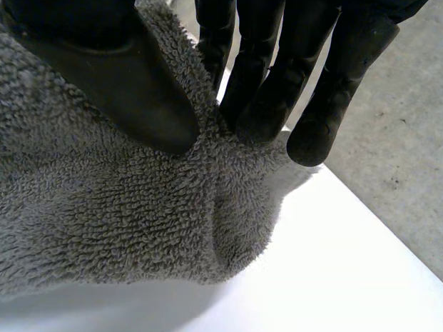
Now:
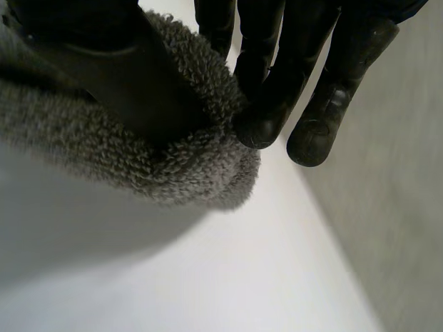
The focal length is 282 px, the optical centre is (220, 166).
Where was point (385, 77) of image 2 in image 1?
[428, 79]
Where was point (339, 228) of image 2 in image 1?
[434, 260]
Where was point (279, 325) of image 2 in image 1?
out of view
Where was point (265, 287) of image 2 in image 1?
out of view
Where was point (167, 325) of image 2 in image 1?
out of view
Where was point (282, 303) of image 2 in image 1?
out of view
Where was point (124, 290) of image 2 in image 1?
out of view
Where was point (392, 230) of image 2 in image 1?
out of view
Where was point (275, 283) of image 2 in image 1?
out of view
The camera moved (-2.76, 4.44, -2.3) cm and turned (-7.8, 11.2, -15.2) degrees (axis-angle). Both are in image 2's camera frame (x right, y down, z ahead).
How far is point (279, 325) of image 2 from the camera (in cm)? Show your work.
Same point in image 1: out of view, so can't triangulate
Depth by eye ~ 46.1 cm
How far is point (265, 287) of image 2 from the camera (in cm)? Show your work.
Same point in image 1: out of view, so can't triangulate
Depth by eye ~ 47.2 cm
